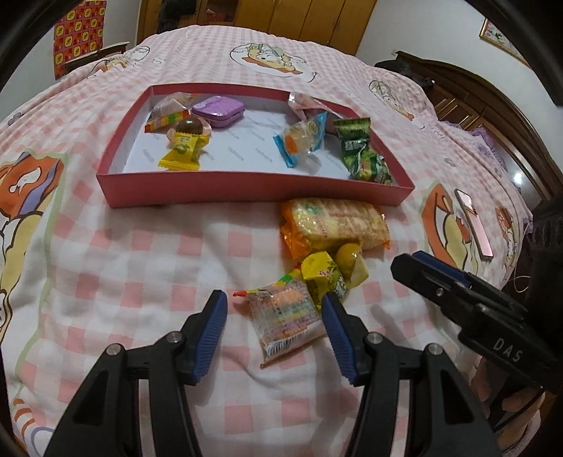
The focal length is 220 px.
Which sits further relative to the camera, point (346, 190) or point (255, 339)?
point (346, 190)

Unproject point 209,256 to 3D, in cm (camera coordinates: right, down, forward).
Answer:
(-4.0, 1.0, 13.3)

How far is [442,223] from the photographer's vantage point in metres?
0.210

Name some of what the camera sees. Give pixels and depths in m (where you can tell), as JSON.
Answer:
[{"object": "blue-wrapped jelly", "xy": [302, 139], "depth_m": 0.183}, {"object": "jelly cup", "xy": [349, 260], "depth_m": 0.131}, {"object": "wooden headboard", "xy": [493, 116]}, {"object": "orange cracker pack", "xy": [334, 221], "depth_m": 0.146}, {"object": "pink phone", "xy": [473, 221]}, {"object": "pink checked bedspread", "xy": [140, 264], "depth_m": 0.116}]

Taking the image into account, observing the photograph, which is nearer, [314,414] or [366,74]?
[314,414]

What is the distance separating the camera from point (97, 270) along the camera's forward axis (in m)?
0.103

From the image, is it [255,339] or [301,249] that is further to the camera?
[301,249]

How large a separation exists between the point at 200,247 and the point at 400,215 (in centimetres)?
20.1

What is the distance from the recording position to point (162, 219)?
133 mm

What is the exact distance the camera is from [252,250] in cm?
13.7

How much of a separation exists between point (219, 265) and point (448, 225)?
270mm

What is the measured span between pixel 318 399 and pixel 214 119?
0.809 feet

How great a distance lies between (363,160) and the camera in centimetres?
17.8

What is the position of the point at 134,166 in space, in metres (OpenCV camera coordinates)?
(-0.116, -0.062, 0.146)

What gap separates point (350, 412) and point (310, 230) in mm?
123

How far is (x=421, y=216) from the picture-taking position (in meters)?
0.214

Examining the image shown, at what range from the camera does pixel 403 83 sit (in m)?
0.766

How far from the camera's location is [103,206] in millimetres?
122
